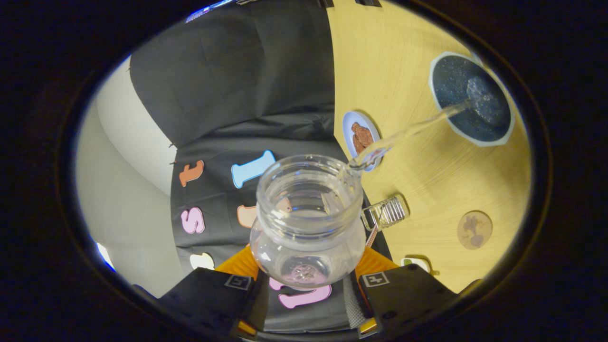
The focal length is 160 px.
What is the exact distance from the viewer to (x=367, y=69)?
0.272 m

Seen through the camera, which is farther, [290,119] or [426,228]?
[290,119]

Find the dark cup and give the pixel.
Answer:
[470,104]

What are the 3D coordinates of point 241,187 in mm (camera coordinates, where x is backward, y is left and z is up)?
(-844, 392, -71)

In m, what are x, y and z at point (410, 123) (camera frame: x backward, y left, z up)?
(-0.232, -0.192, 0.116)

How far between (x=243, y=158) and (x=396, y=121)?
90.3 centimetres

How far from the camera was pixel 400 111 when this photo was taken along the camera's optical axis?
24.3 cm

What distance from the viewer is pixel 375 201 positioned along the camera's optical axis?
1.615 feet

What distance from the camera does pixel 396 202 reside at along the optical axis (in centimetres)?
31.9

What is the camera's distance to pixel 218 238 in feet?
2.384

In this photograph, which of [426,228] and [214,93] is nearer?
[426,228]

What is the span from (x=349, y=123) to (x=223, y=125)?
112.1cm

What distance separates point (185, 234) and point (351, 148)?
4.001 ft

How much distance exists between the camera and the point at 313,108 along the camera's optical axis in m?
1.006

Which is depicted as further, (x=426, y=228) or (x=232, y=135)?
(x=232, y=135)

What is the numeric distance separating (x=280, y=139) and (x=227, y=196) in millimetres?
512

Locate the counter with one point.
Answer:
(408,71)

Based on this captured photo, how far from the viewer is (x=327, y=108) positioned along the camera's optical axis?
3.164ft

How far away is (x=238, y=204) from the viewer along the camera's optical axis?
2.608 ft
